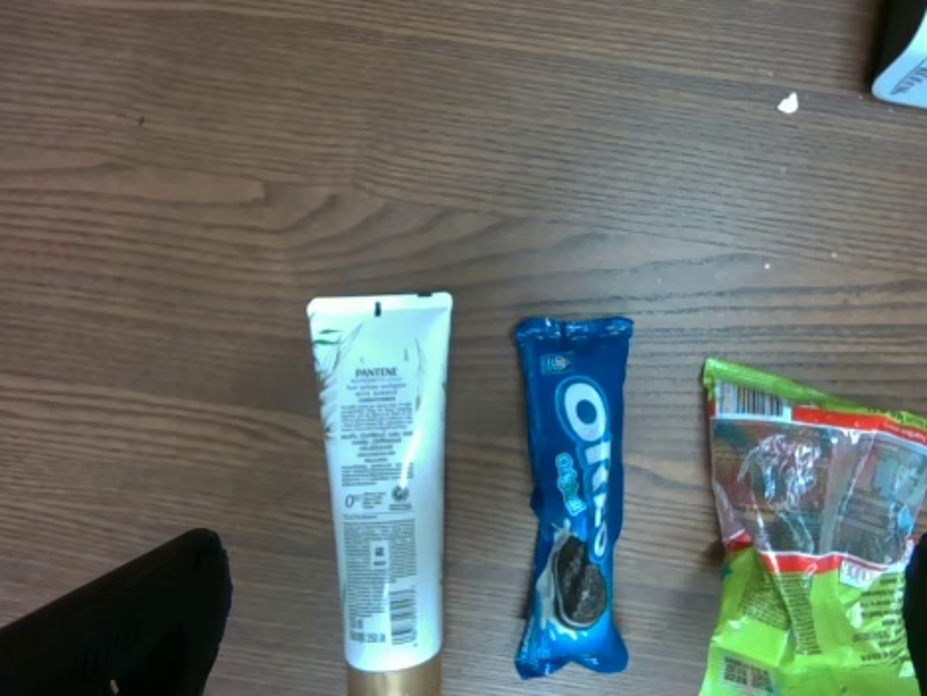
**Question:** Which way is the tube seen at (378, 333) from the gripper, left or right?
a. right
b. left
**Answer:** b. left

**Question:** lateral offset of the blue Oreo pack from the gripper fingers in centimetres? A rough figure will do.
**Answer:** 1 cm right

**Question:** Give the along-axis distance from the fingertip plane to the blue Oreo pack.
a. 7 cm
b. 12 cm
c. 22 cm
d. 41 cm
**Answer:** c. 22 cm

